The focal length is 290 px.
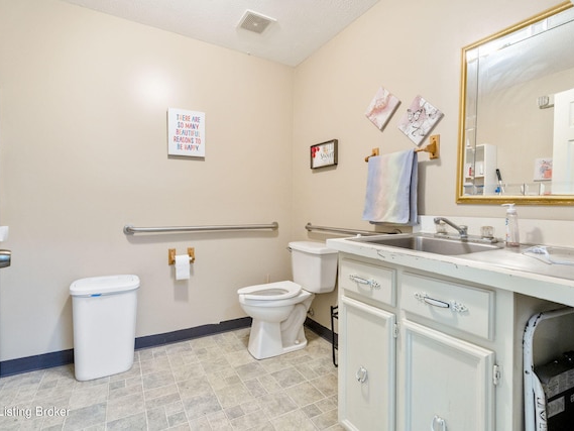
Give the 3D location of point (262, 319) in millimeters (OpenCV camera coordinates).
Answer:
(-166, 701, 1940)

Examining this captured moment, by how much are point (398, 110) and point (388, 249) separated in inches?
39.7

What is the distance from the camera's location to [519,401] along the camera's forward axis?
79 cm

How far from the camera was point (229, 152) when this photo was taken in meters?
2.34

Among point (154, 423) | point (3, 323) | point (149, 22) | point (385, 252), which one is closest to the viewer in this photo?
point (385, 252)

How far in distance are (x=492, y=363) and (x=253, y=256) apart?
186cm

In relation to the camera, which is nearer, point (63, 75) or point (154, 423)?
point (154, 423)

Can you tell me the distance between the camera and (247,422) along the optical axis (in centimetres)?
138

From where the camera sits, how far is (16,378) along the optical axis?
65.8 inches

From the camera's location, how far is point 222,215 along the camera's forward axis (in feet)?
7.63

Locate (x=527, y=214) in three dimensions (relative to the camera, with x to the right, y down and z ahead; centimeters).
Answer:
(98, 0, 121)

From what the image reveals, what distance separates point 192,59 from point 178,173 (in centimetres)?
88

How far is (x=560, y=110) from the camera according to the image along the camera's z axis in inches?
45.1

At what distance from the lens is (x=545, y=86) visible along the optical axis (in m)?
1.19

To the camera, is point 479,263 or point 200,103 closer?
point 479,263

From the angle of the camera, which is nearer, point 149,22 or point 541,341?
point 541,341

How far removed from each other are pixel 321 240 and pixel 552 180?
144cm

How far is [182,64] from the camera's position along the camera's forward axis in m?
2.14

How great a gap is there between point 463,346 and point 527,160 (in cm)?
85

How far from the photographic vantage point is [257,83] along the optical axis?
245cm

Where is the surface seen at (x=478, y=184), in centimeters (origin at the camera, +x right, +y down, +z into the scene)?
(90, -15, 138)

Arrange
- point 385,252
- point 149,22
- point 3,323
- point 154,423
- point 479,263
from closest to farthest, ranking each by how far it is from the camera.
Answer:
point 479,263 < point 385,252 < point 154,423 < point 3,323 < point 149,22

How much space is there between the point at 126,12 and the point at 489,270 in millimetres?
2442
